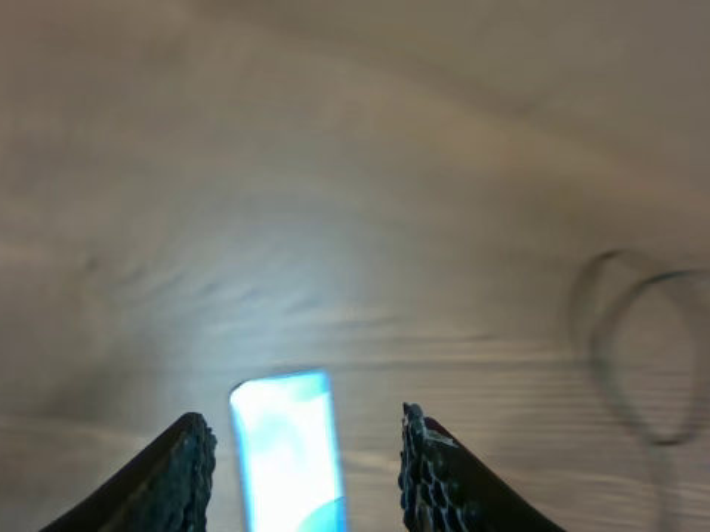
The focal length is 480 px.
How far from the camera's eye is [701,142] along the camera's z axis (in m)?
0.587

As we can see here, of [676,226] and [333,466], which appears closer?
[333,466]

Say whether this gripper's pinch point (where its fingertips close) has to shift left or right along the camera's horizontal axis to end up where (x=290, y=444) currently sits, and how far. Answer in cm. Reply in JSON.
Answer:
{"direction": "left", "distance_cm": 4.1}

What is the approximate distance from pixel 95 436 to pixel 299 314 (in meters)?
0.178

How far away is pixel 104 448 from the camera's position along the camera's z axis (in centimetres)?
32.8

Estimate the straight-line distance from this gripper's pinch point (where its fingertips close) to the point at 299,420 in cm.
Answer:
30.1

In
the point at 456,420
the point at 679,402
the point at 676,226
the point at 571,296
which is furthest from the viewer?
the point at 676,226

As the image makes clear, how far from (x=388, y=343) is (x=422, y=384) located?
5.0cm

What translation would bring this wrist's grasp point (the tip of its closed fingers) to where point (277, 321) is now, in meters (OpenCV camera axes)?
(-0.055, 0.012, 0.300)

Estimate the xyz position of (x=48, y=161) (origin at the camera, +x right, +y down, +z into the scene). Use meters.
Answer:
(-0.232, -0.079, 0.343)

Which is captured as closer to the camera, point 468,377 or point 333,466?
point 333,466

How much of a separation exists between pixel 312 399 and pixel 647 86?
17.62 inches

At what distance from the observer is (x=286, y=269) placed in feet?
1.331

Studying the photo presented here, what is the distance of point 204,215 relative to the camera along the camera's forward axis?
0.385 meters

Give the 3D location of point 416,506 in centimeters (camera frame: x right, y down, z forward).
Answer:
(1.1, 4.4, 8.9)

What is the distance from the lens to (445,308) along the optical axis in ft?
1.517

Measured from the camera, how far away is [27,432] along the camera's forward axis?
31.1 cm

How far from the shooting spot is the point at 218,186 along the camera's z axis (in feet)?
1.291

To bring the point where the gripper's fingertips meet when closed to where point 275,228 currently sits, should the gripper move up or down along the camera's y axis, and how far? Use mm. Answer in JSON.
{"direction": "up", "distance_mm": 66}

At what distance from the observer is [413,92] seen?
49.0 centimetres

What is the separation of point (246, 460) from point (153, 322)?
12.7 centimetres

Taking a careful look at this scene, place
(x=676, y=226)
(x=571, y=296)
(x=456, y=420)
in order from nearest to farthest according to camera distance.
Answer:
(x=456, y=420)
(x=571, y=296)
(x=676, y=226)

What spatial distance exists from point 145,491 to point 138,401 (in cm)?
31.9

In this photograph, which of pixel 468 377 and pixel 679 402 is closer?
pixel 468 377

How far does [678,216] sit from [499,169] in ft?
0.868

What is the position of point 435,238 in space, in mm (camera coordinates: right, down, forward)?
(76, -26, 471)

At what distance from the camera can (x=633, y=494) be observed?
51.6 cm
